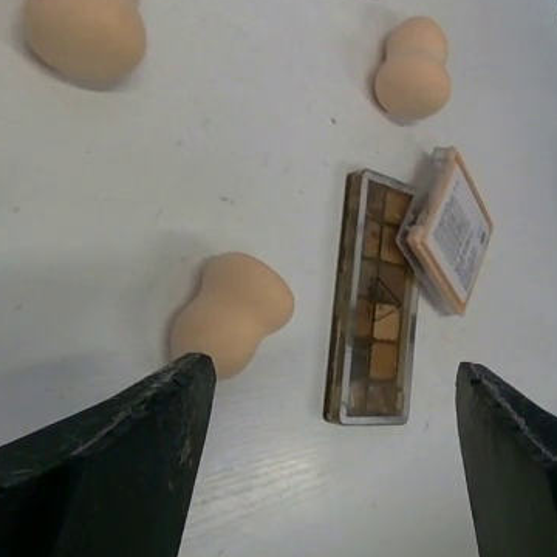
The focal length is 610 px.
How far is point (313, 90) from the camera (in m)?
0.296
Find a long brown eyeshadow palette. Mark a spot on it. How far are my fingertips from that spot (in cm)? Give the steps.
Where the fingertips would meet: pixel (329, 374), depth ~ 14.9 cm
Long brown eyeshadow palette: pixel (376, 296), depth ~ 31.8 cm
Forward = object depth - fingertip depth = 31.8 - 14.9 = 16.9 cm
Right of the fingertips ~ 1.8 cm
Down from the fingertips ~ -2.2 cm
Total distance = sqrt(forward**2 + right**2 + down**2) = sqrt(16.9**2 + 1.8**2 + (-2.2)**2) = 17.1 cm
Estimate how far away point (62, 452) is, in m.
0.086
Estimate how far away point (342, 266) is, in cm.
30.7
